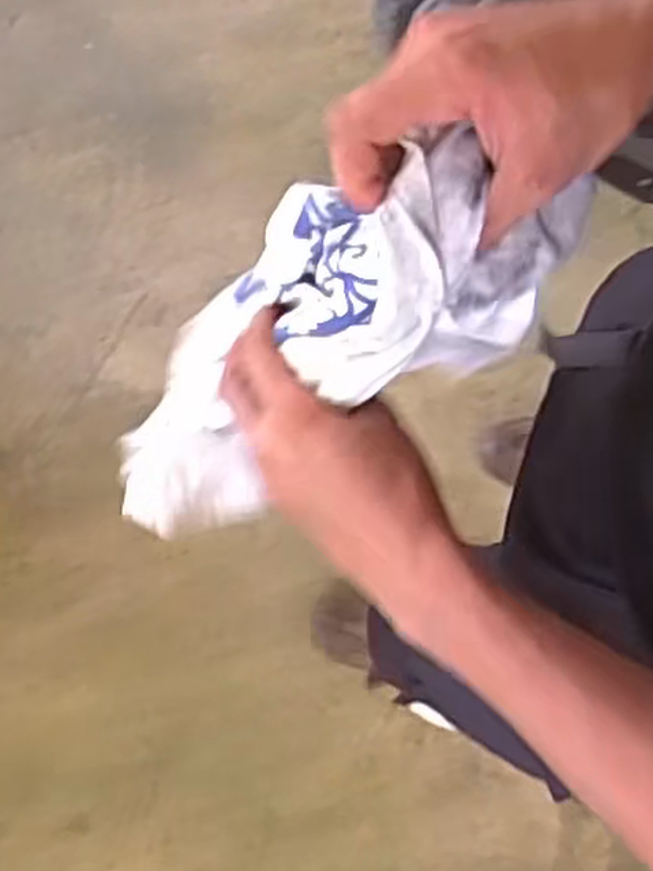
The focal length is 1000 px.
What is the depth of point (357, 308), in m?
0.469
